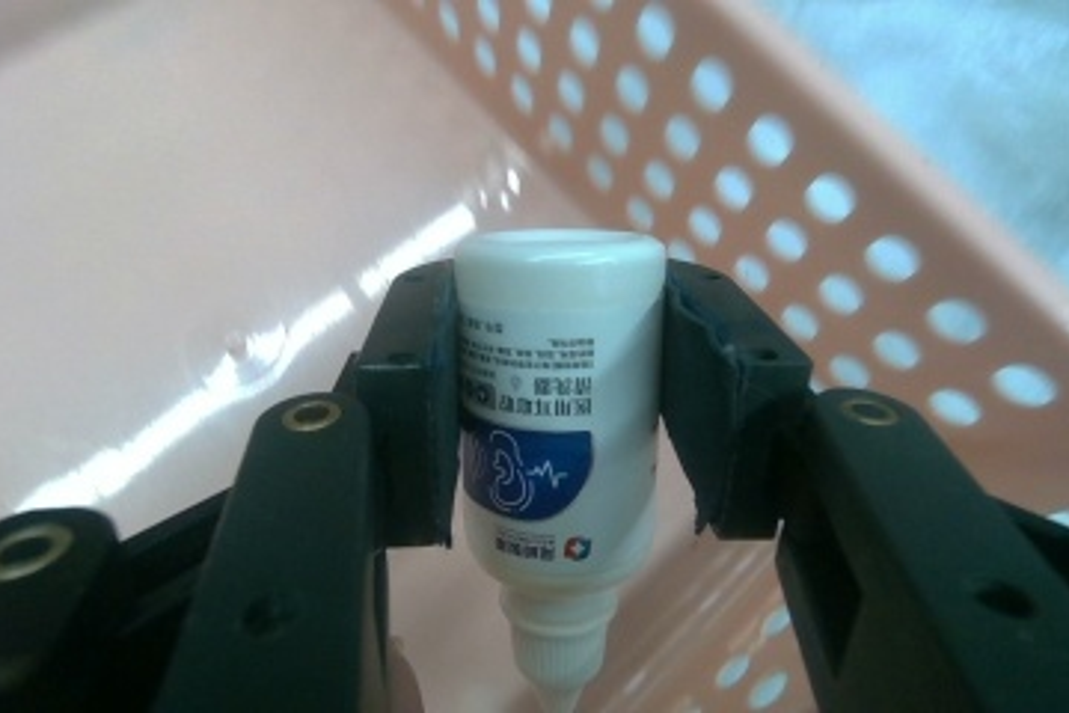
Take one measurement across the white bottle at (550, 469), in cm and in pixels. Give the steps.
True span ~ 2.7 cm
Edge pixels: (464, 469), (654, 469)
Apparent span = 654 - 464 = 190 px
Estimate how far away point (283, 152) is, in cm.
18.3
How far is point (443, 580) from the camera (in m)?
0.158
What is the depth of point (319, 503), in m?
0.063
